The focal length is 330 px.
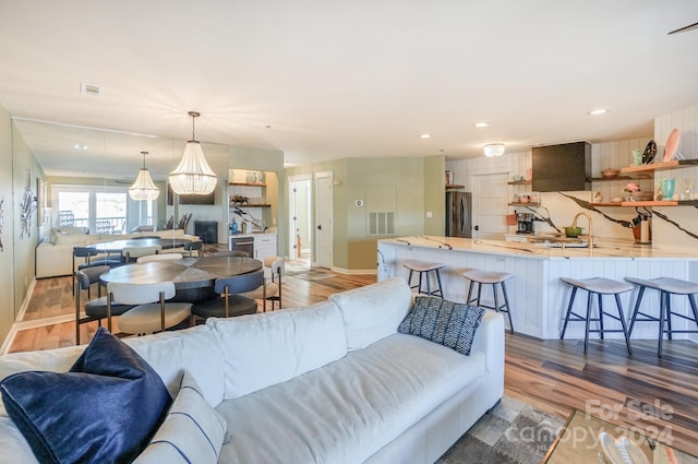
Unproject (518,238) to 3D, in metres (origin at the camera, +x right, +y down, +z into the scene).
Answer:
(3.11, 0.12, 6.11)

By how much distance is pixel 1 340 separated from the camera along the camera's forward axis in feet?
10.6

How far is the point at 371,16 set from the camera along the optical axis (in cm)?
194

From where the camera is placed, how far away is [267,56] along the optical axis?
7.97 ft

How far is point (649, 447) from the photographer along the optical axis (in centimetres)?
141

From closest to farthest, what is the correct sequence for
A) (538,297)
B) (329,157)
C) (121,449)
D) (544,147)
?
(121,449) < (538,297) < (544,147) < (329,157)

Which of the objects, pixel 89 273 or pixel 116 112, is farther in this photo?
pixel 116 112

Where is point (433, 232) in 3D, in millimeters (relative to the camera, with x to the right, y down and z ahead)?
(1720, 0, 6773)

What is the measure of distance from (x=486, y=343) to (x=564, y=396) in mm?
831

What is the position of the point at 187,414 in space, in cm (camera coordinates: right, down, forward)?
(-55, 62, 113)

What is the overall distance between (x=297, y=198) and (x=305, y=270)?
8.92ft

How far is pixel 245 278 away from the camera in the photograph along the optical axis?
9.36ft

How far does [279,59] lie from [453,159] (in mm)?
5498

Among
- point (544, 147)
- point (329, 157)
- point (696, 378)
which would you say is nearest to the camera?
point (696, 378)

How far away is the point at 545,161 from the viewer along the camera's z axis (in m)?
5.62

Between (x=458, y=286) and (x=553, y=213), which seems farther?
(x=553, y=213)

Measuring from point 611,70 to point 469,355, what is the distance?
254 cm

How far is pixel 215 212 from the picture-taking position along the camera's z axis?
556 centimetres

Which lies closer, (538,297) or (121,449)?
(121,449)

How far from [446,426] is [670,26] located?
275cm

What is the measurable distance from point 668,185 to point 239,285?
4660 millimetres

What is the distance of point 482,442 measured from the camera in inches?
75.7

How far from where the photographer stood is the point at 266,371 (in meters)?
1.71
